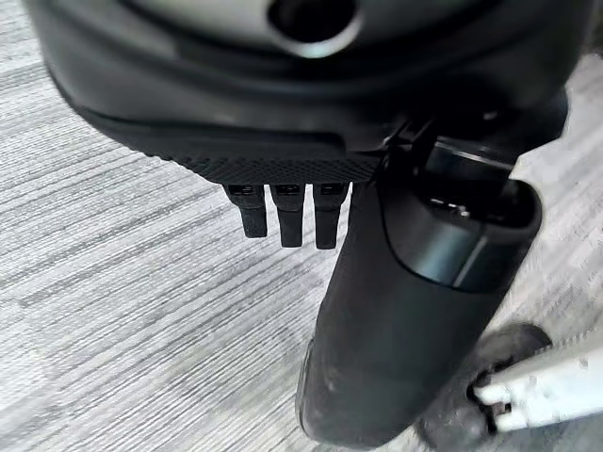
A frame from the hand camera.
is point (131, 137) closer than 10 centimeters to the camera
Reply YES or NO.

YES

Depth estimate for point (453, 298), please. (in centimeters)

Point (453, 298) appears at a camera distance of 6.1 centimeters.

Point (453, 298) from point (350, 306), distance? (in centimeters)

The distance separating point (453, 298) and point (350, 306) is roughly 2.6 centimeters.

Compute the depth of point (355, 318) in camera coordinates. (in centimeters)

Seen from the camera, point (355, 318) lies at a depth of 7.7 centimeters.

